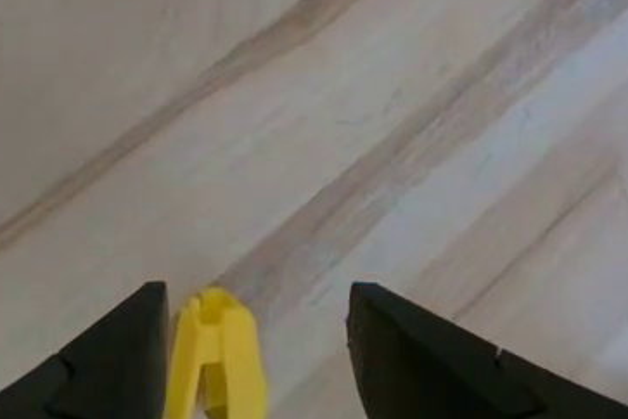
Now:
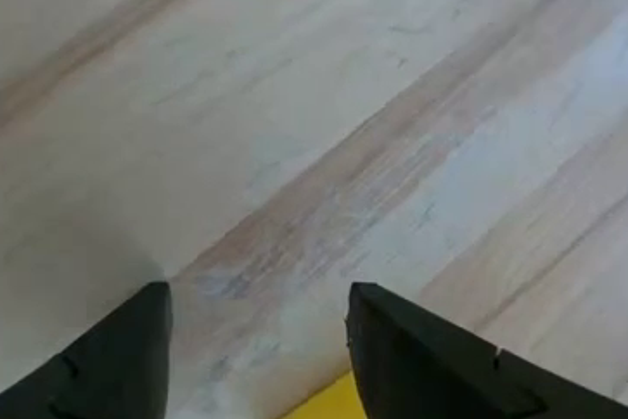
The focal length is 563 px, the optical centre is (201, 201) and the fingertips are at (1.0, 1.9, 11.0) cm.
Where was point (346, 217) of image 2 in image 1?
[313, 259]
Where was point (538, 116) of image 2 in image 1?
[461, 176]
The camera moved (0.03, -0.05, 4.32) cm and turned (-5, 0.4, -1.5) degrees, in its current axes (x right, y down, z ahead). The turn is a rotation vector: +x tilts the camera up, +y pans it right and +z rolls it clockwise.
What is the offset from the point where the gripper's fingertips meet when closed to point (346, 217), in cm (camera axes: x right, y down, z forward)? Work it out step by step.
Match in image 1: (313, 259)
Lens distortion: small
With the camera's turn undone = (313, 259) rotated by (5, -0.4, 1.5) degrees = (307, 212)
Disparity in x = 307 − 346 = -39 px
Pixels from centre = 307 − 201 = 106 px
Depth = (focal length × move right − pixels from centre × move ahead) ÷ disparity = (563 × 0.03 − 106 × 4.32) ÷ (-39) = (16.89 − 457.92) ÷ (-39) = -441.03 ÷ (-39) = 11.3 cm
Right of the camera = (x − centre x) × depth ÷ focal length = (346 − 201) × 11.3 ÷ 563 = 2.9 cm
Down from the camera = (y − centre y) × depth ÷ focal length = (217 − 201) × 11.3 ÷ 563 = 0.3 cm
From the fingertips = (right, down, depth) − fingertips = (2.9, 0.3, 11.3) − (1.0, 1.9, 11.0) = (1.9, -1.6, 0.3) cm
If I closed now, would that point be between the fingertips? maybe
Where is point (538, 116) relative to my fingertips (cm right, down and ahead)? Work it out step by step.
Match in image 1: (461, 176)
Lens distortion: small
With the camera's turn undone = (461, 176) rotated by (5, -0.4, 1.5) degrees = (459, 133)
Disparity in x = 459 − 538 = -79 px
Pixels from centre = 459 − 201 = 258 px
Depth = (focal length × move right − pixels from centre × move ahead) ÷ disparity = (563 × 0.03 − 258 × 4.32) ÷ (-79) = (16.89 − 1114.56) ÷ (-79) = -1097.67 ÷ (-79) = 13.9 cm
Right of the camera = (x − centre x) × depth ÷ focal length = (538 − 201) × 13.9 ÷ 563 = 8.3 cm
Down from the camera = (y − centre y) × depth ÷ focal length = (116 − 201) × 13.9 ÷ 563 = -2.1 cm
From the fingertips = (right, down, depth) − fingertips = (8.3, -2.1, 13.9) − (1.0, 1.9, 11.0) = (7.3, -4.0, 2.9) cm
If I closed now, would that point be between the fingertips? no
